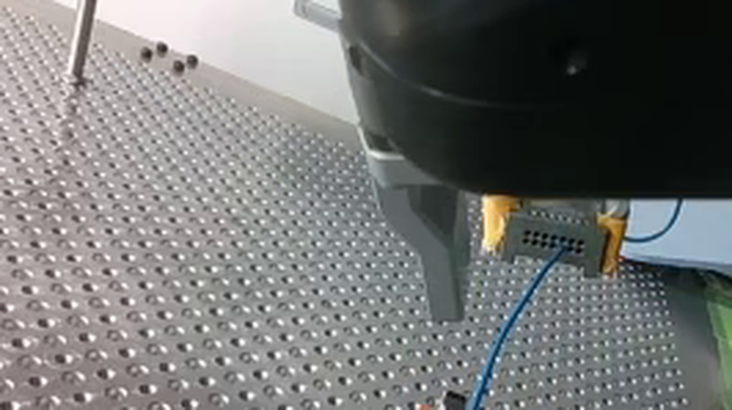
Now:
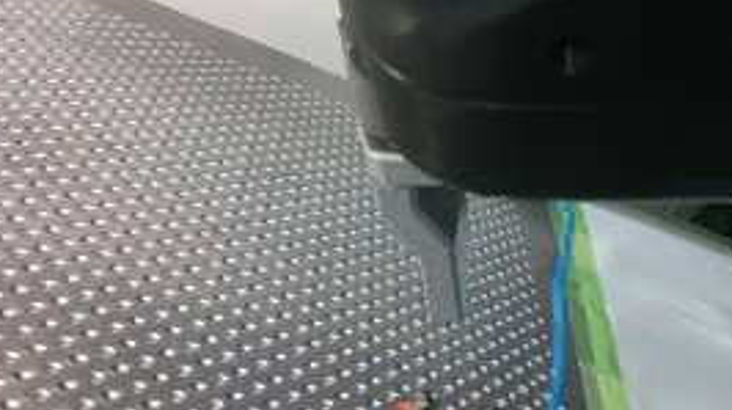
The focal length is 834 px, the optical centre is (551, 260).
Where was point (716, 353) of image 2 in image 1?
out of view
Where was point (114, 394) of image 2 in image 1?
out of view
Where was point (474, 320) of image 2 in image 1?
out of view
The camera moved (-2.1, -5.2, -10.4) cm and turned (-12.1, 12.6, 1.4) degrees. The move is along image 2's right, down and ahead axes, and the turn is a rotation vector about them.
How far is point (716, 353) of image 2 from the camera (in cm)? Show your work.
In image 1: out of view, so can't triangulate
Depth by eye ≈ 81.6 cm
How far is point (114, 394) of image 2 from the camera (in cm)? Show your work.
In image 1: out of view, so can't triangulate
Depth by eye ≈ 43.2 cm
